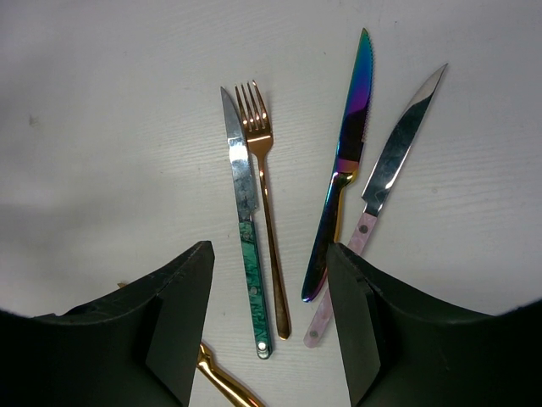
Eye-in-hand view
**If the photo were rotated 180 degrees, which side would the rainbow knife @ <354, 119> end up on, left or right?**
left

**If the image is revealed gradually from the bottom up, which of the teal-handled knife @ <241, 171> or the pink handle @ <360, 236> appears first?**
the pink handle

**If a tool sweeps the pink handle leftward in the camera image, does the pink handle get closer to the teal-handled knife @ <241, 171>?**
yes

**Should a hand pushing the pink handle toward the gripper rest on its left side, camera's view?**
no

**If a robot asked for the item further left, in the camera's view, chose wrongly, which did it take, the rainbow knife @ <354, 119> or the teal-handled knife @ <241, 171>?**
the rainbow knife

